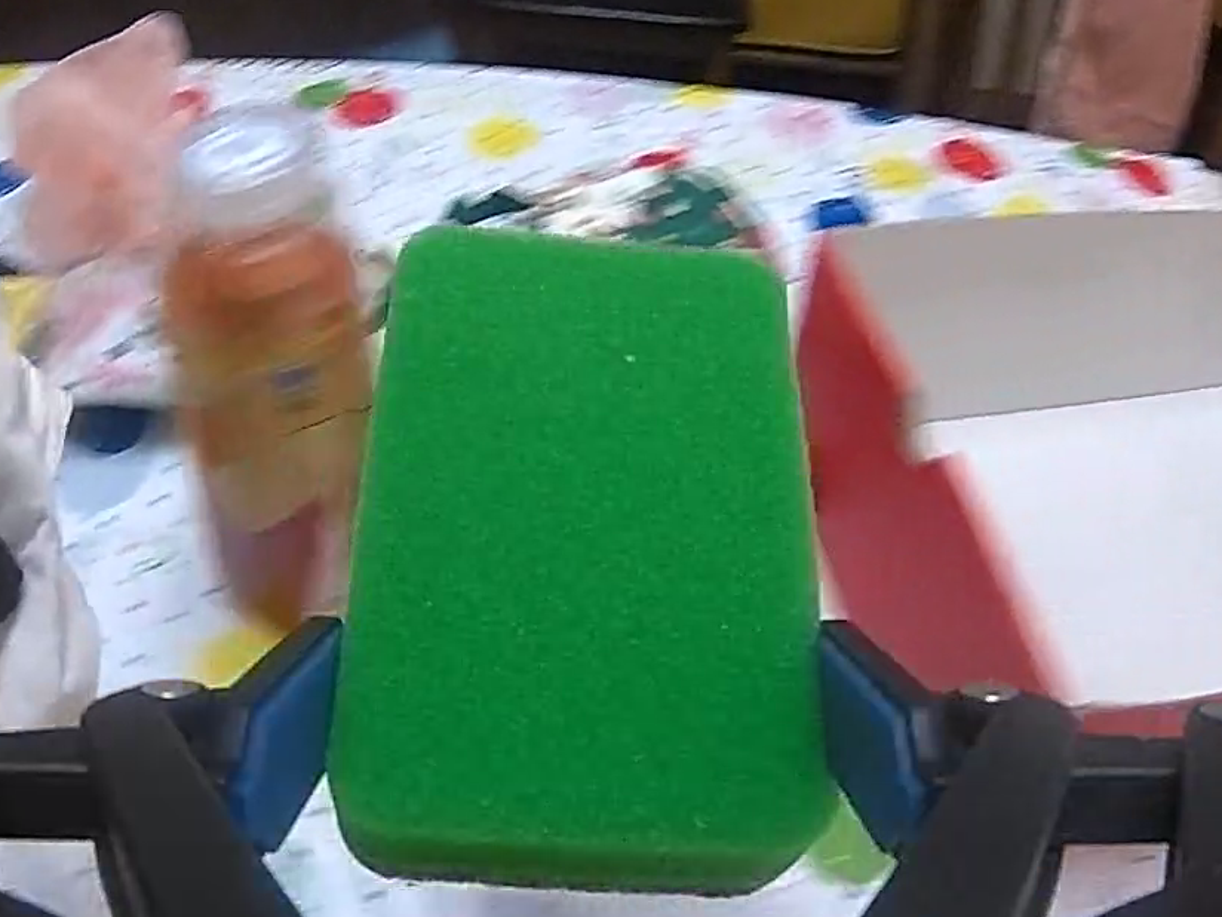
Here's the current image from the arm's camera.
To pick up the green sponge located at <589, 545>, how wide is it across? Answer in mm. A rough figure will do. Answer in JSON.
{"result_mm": 60}
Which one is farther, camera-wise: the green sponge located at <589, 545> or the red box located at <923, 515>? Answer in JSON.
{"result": "red box"}
